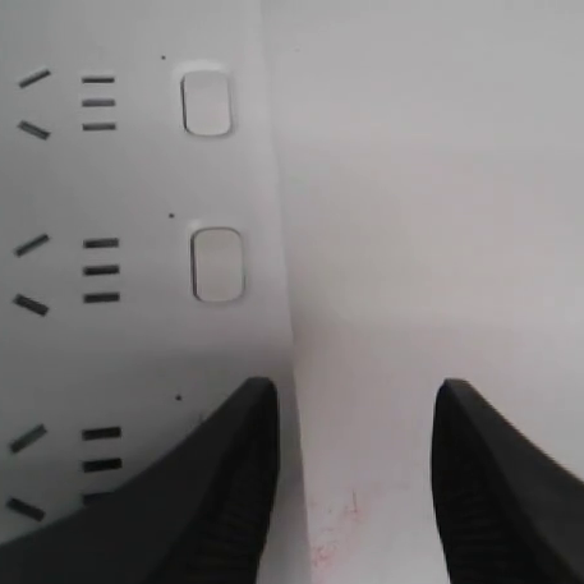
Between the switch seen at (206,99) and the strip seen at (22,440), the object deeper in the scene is the switch.
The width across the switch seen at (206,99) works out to 12 millimetres.
